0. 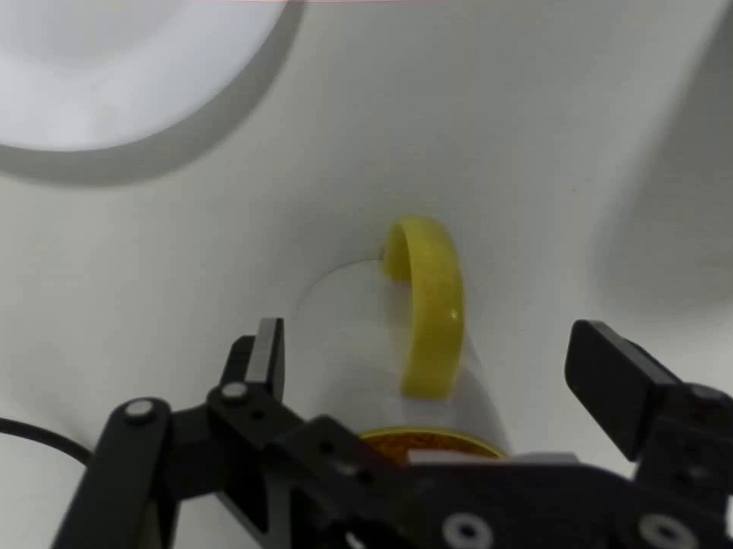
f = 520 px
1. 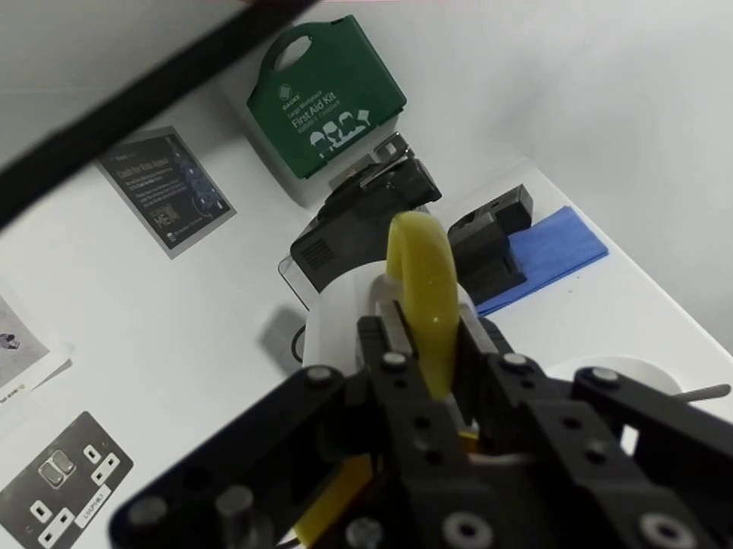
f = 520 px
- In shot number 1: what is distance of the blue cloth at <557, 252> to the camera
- I'd estimate 79.3 centimetres.
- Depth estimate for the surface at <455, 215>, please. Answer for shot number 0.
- It's roughly 22.0 centimetres from the lens.
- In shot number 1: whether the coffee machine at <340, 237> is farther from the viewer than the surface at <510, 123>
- No
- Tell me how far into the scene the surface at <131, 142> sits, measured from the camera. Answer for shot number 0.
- Close to 19.4 centimetres.
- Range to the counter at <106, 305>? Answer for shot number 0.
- 23.2 centimetres, roughly.
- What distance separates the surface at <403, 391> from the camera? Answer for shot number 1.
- Looks like 11.5 centimetres.
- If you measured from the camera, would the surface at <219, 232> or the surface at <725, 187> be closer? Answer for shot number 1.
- It's the surface at <219, 232>.
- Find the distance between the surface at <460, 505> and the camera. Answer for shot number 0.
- It's roughly 7.6 centimetres from the lens.
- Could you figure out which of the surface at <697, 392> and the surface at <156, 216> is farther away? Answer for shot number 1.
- Looks like the surface at <156, 216>.
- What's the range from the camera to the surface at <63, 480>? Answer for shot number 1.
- About 50.0 centimetres.
